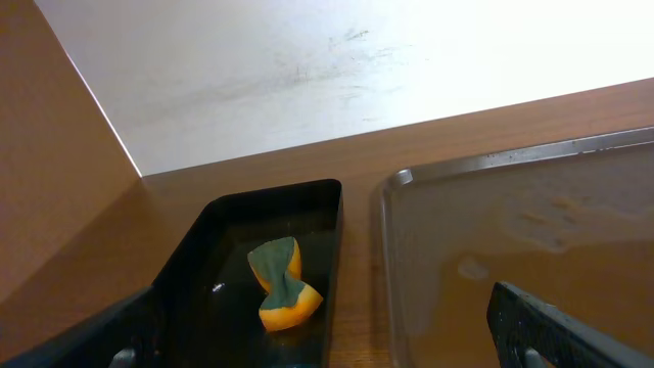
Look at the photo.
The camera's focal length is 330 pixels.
[request] Can you estimate how far the spot at (538, 61) is from the spot at (622, 81)?
A: 6.5 centimeters B: 2.9 centimeters C: 14.1 centimeters
[reply] C: 14.1 centimeters
[request] Which is further into the scene, the spot at (228, 102) or the spot at (538, 61)?
A: the spot at (538, 61) B: the spot at (228, 102)
[reply] B: the spot at (228, 102)
[request] Which is farther out, the spot at (545, 161) or the spot at (379, 39)?
A: the spot at (379, 39) B: the spot at (545, 161)
[reply] A: the spot at (379, 39)
